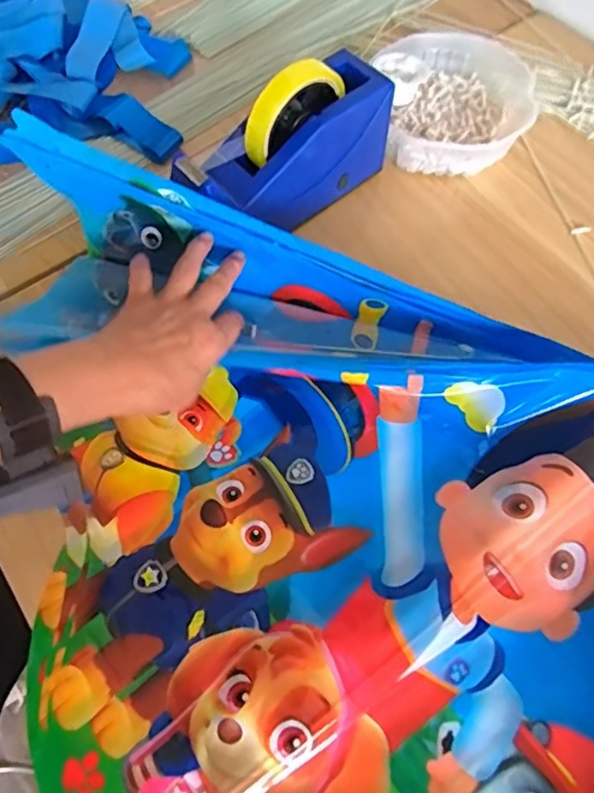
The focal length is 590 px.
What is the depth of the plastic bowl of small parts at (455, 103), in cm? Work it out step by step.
Edges: (393, 106), (539, 106)
Real span ≈ 14.3 cm
Span in the image = 539 - 393 = 146 px
Depth = focal length × real span / span in the image = 590 × 14.3 / 146 = 57.8 cm
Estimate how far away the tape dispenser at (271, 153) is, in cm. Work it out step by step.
Edges: (224, 203), (384, 75)
Real span ≈ 17.3 cm
Span in the image = √((384 - 224)² + (203 - 75)²) = 205 px
Depth = focal length × real span / span in the image = 590 × 17.3 / 205 = 49.8 cm
